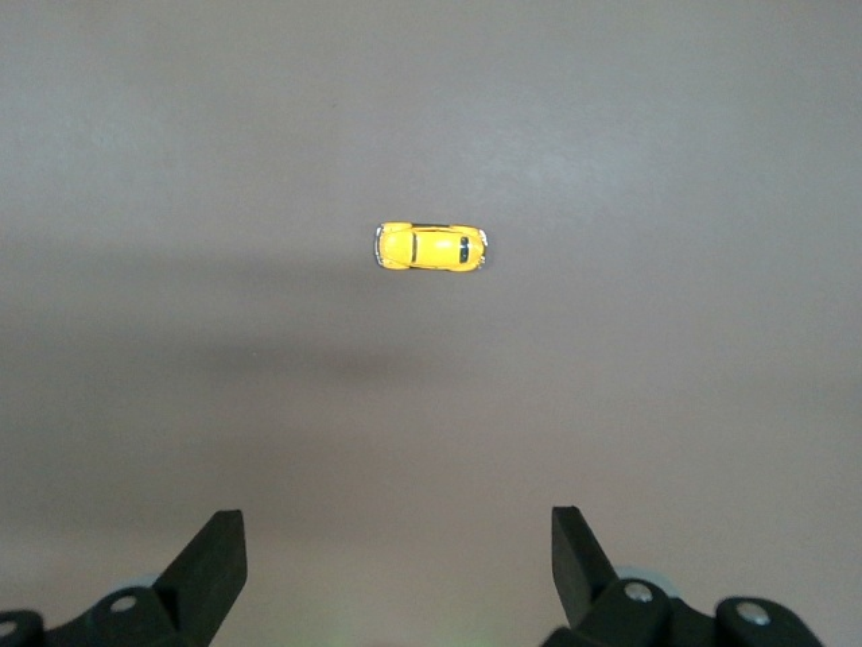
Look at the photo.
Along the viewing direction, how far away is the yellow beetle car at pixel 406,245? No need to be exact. 512mm
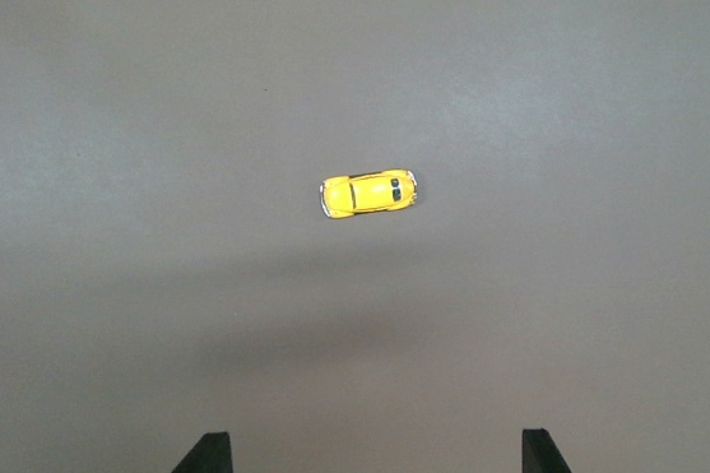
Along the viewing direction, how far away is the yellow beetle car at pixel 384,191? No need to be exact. 559mm
